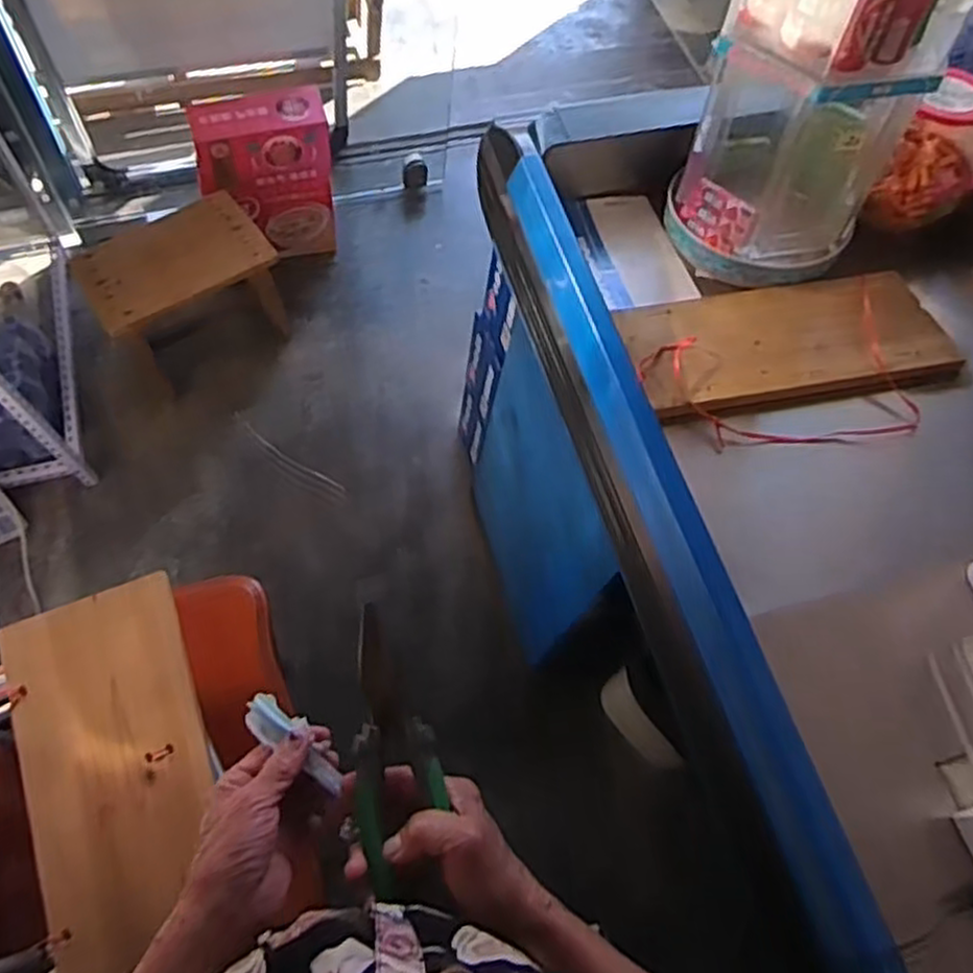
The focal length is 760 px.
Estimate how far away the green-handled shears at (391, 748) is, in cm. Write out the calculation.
Edge pixels: (376, 610), (376, 900)
Real span across the view: about 18.6 cm
Span in pixels = 900 - 610 = 290 px
Distance = focal length * real span / span in pixels = 760 * 18.6 / 290 = 48.7 cm
